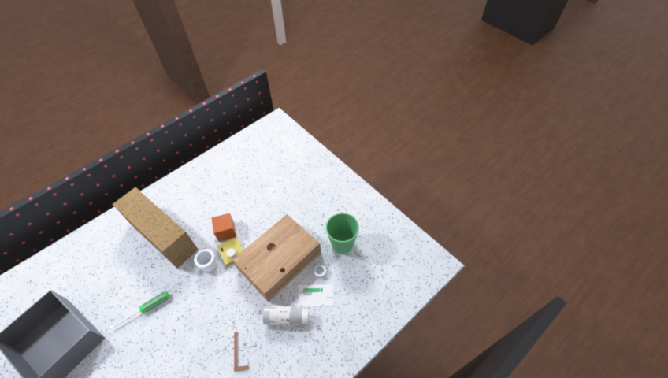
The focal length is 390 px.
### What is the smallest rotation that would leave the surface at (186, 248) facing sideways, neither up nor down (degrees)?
0

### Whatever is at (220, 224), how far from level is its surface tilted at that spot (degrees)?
0

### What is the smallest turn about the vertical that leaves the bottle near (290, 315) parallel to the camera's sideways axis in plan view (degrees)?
3

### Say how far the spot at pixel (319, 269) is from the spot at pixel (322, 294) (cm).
6.3

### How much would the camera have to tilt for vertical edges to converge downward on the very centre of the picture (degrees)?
35

